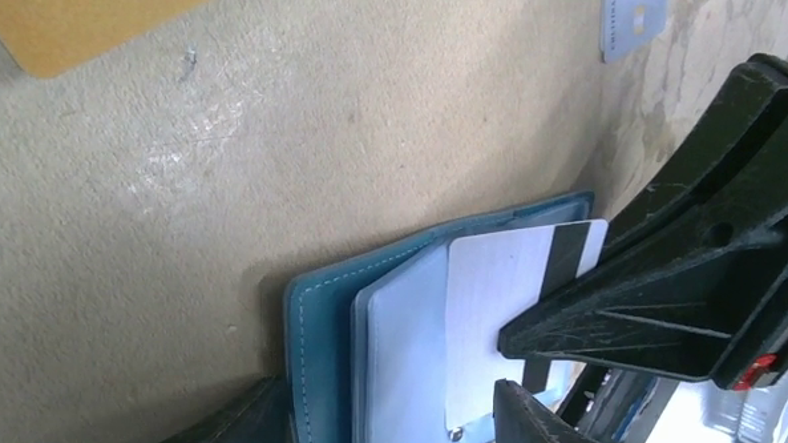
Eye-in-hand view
If the photo is revealed on screen with an upward wipe, which of the silver-white credit card at (627, 36) or the white credit card at (514, 264) shows up first?
the white credit card
If the white credit card at (514, 264) were pushed directly toward the centre of the photo, which way would it move in the image, right or left?
left
In a selfie-style mirrored version of this photo, is the silver-white credit card at (627, 36) on the right side?
no
